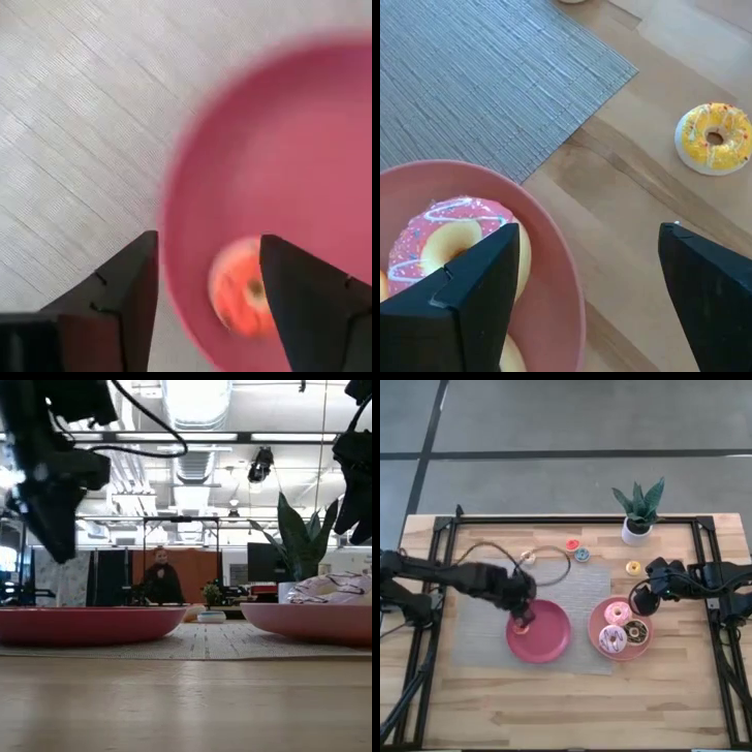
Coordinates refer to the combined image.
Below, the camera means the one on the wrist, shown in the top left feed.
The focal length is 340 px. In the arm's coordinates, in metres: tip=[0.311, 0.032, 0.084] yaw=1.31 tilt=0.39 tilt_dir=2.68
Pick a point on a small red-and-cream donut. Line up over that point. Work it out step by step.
Small red-and-cream donut: at (240, 300)
Going straight down, the gripper lands at: (194, 229)
Gap right in the image ≈ 0.024 m
Gap up in the image ≈ -0.037 m
Image right, in the arm's axes = (cos(yaw), sin(yaw)) = (cos(1.31), sin(1.31)) = (0.258, 0.966)
Image up, in the arm's axes = (-sin(yaw), cos(yaw)) = (-0.966, 0.258)
Move = gap right × image right + gap up × image up = 0.024 × (0.258, 0.966) + (-0.037) × (-0.966, 0.258) = (0.042, 0.014) m
Target = tip + move = (0.311, 0.032) + (0.042, 0.014) = (0.353, 0.046) m
Length of the move = √(0.042² + 0.014²) = 0.044 m
Lined up to begin with (within 0.02 m)? 0.044 ≥ 0.02, so no
